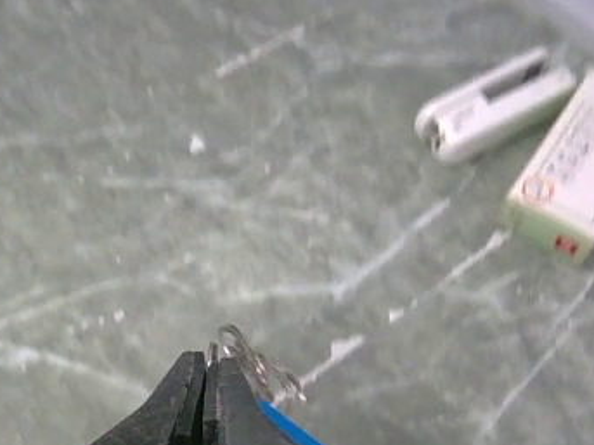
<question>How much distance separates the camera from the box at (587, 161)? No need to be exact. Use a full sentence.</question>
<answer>The box at (587, 161) lies at roughly 419 mm from the camera.</answer>
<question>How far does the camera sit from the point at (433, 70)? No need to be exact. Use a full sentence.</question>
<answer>The distance between the camera and the point at (433, 70) comes out to 509 mm.</answer>
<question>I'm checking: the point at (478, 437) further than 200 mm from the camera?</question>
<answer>yes</answer>
